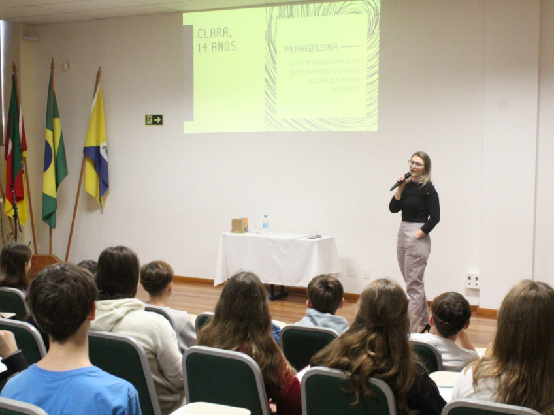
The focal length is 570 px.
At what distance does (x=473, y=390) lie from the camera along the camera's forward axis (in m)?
1.72

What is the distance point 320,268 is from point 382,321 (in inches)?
150

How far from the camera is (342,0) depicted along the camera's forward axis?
5.83m

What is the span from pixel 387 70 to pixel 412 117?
21.6 inches

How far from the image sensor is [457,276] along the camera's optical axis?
560 centimetres

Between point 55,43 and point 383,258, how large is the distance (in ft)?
16.4

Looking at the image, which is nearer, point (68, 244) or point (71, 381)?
point (71, 381)

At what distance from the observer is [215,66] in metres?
6.54

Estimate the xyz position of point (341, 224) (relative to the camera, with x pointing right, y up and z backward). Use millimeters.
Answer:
(679, -183, -6058)

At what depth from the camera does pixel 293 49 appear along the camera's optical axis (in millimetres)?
6101

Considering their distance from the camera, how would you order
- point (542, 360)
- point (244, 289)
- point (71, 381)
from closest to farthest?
point (71, 381)
point (542, 360)
point (244, 289)

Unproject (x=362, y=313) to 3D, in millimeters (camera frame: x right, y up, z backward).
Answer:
(277, -343, -1853)

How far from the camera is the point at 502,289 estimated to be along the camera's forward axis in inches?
211

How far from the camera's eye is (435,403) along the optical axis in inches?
69.0

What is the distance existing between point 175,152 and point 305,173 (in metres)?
1.69

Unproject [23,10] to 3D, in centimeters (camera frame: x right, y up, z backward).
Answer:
(-290, 225, -656)

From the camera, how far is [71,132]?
746 centimetres

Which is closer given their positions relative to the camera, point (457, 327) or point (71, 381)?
point (71, 381)

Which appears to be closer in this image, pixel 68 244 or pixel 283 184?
pixel 283 184

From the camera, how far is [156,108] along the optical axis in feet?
22.6

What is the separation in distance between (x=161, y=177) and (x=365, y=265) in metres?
2.71

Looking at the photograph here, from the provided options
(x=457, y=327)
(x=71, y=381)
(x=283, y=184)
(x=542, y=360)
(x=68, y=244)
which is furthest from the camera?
(x=68, y=244)

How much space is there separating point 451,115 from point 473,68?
47 cm
